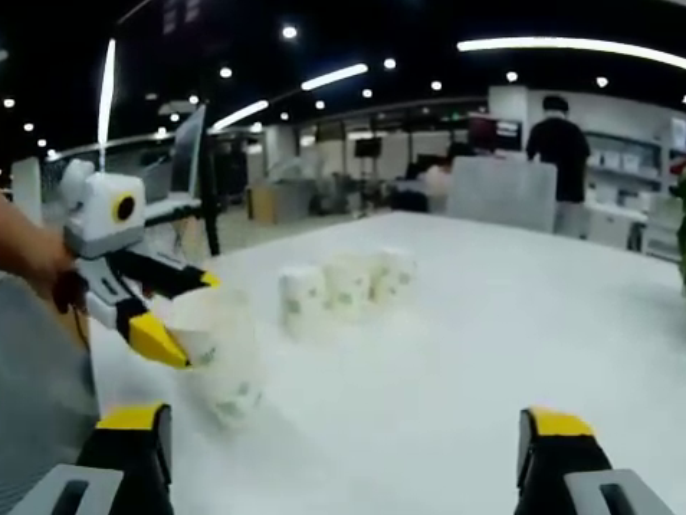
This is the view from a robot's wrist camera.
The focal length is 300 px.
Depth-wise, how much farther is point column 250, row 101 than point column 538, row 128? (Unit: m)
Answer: 3.18m
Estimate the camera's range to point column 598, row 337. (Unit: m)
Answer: 0.30m
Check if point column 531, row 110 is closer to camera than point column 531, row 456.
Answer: Nope
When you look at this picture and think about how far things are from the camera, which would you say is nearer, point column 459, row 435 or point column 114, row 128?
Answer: Point column 459, row 435
